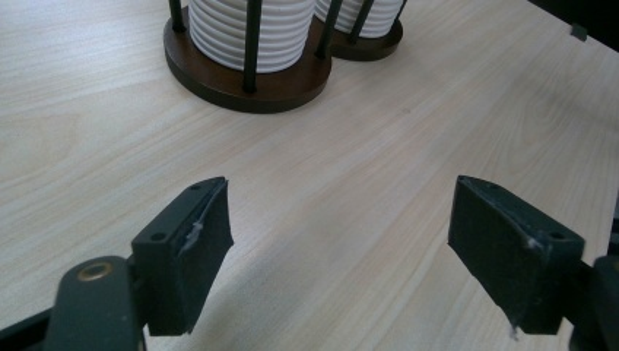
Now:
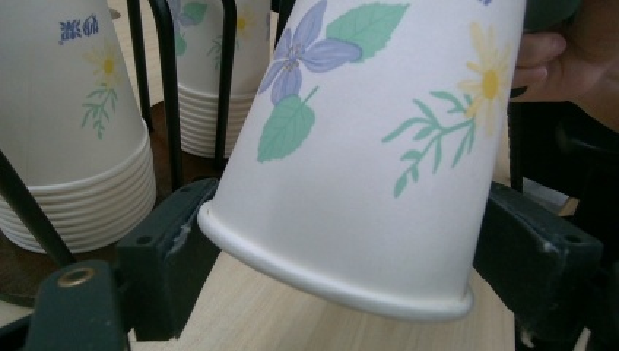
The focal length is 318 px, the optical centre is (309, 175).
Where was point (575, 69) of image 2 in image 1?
out of view
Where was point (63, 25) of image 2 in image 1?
out of view
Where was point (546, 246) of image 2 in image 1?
on the gripper
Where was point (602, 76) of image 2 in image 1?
out of view
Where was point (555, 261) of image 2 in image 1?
on the gripper
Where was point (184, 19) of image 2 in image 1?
out of view
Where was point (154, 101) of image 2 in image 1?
out of view
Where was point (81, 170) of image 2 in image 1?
out of view
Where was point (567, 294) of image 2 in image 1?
on the gripper
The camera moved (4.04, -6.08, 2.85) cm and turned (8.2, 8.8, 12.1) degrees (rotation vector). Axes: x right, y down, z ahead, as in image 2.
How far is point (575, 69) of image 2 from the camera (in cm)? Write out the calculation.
Match in image 1: out of view, so can't triangulate
Depth ~ 18.1 cm
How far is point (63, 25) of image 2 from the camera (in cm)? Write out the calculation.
Match in image 1: out of view, so can't triangulate
Depth ~ 10.3 cm
